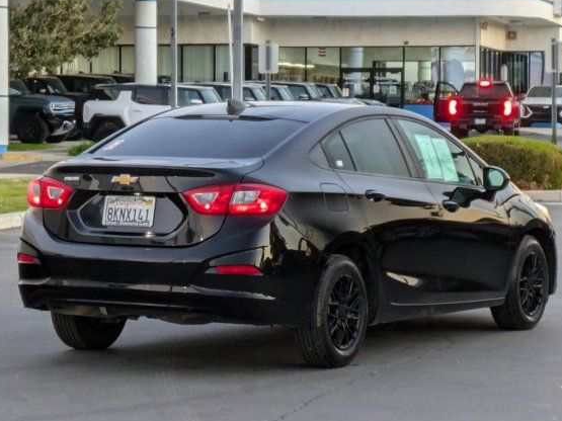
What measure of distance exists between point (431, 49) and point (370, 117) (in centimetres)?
5821

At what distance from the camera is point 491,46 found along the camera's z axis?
70.6 metres

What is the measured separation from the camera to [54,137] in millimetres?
42903

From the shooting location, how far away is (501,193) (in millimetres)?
10223

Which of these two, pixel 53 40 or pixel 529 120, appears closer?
pixel 53 40

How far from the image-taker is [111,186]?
8519 mm

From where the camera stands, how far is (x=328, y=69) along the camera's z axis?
225ft

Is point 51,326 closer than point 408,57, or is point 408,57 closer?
point 51,326

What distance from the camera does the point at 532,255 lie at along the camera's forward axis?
10.4 meters

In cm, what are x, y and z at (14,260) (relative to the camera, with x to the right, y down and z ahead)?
(-253, 48, 1486)

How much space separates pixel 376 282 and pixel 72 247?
1.77 m

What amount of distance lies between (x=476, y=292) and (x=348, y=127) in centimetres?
138

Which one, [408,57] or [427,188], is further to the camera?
[408,57]

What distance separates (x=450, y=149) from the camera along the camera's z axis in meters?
10.1

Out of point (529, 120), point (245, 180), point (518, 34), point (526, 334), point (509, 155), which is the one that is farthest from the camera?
point (518, 34)

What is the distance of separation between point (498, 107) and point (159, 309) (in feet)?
124

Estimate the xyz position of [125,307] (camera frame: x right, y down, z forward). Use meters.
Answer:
(-0.84, 0.52, 8.42)

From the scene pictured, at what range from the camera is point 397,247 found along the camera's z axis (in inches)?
362

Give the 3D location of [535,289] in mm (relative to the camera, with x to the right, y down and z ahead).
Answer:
(1714, 536, 10524)

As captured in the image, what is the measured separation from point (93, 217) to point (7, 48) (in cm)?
2805

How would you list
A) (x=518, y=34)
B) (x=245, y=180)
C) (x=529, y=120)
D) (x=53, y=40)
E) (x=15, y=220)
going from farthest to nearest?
1. (x=518, y=34)
2. (x=529, y=120)
3. (x=53, y=40)
4. (x=15, y=220)
5. (x=245, y=180)

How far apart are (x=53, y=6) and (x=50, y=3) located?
0.11m

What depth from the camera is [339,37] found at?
68028 mm
